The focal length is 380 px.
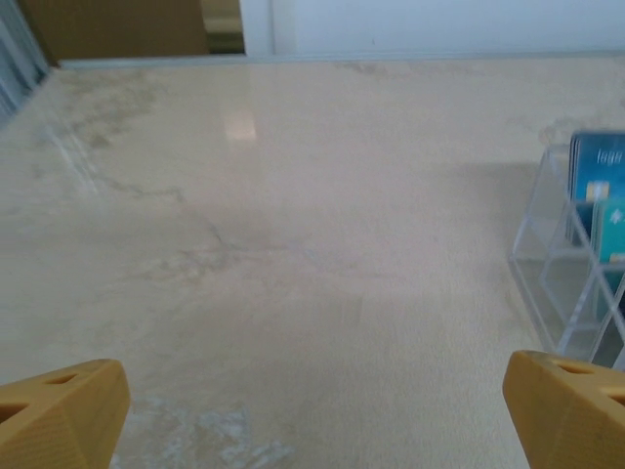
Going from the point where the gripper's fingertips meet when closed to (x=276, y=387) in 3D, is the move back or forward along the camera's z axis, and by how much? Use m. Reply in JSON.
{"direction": "forward", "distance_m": 0.085}

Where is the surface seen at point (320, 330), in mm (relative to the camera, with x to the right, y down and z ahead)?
(6, 51, 198)

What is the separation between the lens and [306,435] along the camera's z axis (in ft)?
0.541

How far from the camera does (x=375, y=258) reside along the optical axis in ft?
0.749

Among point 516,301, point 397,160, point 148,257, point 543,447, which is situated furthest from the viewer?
point 397,160

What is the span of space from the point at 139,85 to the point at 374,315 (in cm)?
32.5

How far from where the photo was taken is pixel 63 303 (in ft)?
0.687

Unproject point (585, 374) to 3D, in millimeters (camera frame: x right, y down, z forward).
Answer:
(56, 29, 76)

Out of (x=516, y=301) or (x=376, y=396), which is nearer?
(x=376, y=396)

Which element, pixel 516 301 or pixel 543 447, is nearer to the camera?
pixel 543 447

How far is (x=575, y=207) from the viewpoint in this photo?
0.604ft

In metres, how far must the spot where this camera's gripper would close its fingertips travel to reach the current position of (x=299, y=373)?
0.095

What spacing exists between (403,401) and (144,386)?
12.2 cm

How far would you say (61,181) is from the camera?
0.912ft

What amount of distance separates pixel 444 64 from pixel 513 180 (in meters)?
0.182

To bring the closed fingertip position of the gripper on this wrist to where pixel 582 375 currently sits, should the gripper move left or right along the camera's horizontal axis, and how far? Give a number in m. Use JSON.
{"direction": "right", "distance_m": 0.054}

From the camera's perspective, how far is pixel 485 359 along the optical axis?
0.612ft

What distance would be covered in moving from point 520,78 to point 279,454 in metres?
0.394

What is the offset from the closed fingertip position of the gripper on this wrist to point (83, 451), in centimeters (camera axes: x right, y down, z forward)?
(-4.8, 1.2, -1.5)

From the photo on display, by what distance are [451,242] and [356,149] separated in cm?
10.8

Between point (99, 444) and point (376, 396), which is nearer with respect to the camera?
point (99, 444)

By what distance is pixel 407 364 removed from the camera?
0.185m

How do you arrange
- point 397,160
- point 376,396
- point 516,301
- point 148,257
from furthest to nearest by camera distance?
1. point 397,160
2. point 148,257
3. point 516,301
4. point 376,396

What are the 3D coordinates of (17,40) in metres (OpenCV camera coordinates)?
(-0.301, -0.198, 0.390)

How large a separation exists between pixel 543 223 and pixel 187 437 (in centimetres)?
23.9

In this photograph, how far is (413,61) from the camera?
399mm

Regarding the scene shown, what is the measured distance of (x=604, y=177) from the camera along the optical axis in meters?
0.185
